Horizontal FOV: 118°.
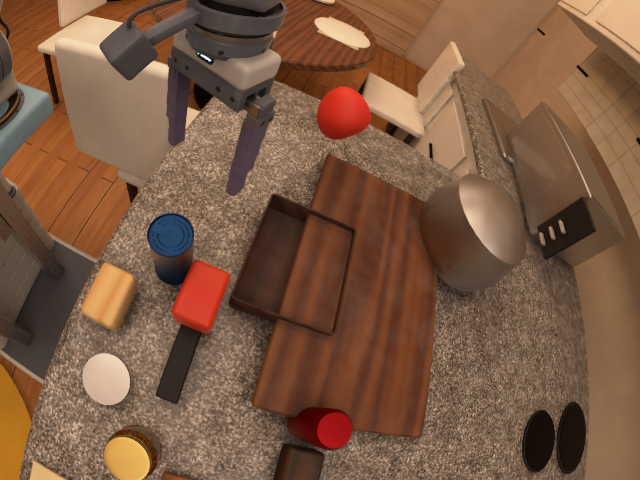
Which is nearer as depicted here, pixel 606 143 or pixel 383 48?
pixel 606 143

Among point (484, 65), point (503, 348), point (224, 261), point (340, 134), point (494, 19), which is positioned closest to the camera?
point (224, 261)

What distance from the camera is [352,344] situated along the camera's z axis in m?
0.505

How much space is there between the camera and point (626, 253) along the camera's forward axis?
127.8 cm

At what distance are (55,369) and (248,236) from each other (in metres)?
0.422

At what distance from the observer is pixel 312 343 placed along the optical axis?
0.480 meters

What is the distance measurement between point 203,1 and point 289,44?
136.0 cm

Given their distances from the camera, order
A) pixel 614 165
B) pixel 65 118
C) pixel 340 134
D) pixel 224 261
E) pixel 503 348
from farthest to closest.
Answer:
pixel 65 118 > pixel 614 165 > pixel 503 348 > pixel 340 134 > pixel 224 261

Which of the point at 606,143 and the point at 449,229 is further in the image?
the point at 606,143

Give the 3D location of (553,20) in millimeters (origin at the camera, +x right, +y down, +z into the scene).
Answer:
(2861, -2689, 2345)

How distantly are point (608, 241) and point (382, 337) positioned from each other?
110.7cm

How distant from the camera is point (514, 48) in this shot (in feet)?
9.895

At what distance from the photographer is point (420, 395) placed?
50.4 centimetres

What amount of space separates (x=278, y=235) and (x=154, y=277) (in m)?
0.243

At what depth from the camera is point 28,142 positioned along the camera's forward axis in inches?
49.18

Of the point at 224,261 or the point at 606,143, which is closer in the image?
the point at 224,261

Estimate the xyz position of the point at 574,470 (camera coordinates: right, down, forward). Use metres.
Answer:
(0.855, 0.774, 0.578)

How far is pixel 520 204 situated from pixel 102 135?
155.7 cm

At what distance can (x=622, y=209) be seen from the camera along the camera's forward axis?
1.375 m

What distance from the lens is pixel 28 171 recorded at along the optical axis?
3.915ft

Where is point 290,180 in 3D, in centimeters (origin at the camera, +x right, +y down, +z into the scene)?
(-6.5, -13.0, 66.9)

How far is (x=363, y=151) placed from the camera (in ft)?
2.667

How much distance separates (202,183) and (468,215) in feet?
1.767
